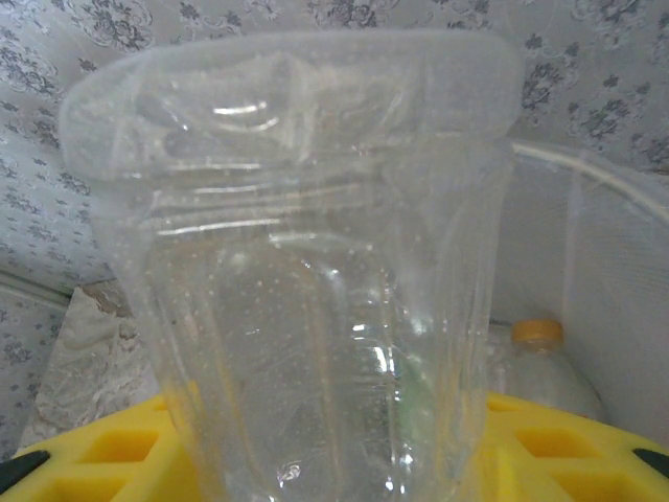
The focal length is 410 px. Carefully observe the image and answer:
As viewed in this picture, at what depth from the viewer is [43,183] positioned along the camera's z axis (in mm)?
509

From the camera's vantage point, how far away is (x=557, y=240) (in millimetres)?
230

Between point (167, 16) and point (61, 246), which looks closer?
point (167, 16)

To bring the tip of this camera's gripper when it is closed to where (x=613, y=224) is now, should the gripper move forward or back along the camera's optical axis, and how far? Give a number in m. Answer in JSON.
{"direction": "forward", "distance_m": 0.093}

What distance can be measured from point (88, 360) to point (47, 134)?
1.418ft

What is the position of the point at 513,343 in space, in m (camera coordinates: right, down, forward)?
(0.156, 0.081, 0.357)

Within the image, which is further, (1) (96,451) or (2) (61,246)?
(2) (61,246)

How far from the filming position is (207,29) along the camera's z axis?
31.7cm

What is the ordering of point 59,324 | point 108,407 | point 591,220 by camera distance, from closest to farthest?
point 591,220 < point 108,407 < point 59,324

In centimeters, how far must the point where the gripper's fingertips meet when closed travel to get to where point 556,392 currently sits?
28.5

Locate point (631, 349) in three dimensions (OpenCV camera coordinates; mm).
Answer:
(167, 55, 227)

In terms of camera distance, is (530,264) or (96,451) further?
(530,264)

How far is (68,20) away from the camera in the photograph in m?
0.32

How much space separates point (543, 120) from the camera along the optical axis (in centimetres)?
38.5

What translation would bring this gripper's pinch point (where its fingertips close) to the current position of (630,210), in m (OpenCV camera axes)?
(0.125, -0.053, 0.080)

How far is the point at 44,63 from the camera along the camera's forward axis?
350mm

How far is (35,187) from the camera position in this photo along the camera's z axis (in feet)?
1.70

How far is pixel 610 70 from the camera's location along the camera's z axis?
333 mm

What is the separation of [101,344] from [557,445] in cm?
78.3

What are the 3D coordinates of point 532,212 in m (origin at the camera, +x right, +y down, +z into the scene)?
(0.110, -0.022, 0.227)

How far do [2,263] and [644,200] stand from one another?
3.021 ft

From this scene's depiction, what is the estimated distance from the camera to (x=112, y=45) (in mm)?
333

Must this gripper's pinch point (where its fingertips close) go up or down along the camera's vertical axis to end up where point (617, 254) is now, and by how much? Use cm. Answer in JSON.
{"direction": "up", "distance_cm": 3.4}

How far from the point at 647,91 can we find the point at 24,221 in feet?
2.54

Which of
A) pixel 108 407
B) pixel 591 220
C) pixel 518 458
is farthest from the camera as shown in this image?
pixel 108 407

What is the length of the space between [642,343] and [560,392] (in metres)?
0.12
